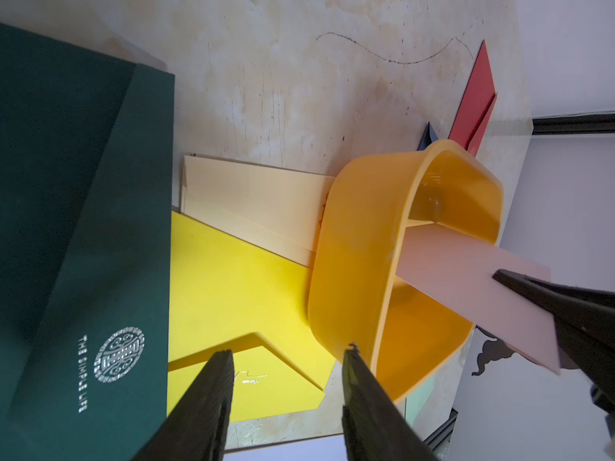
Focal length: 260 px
the pink envelope near (470, 279) distance (gripper tips)	17.8 cm
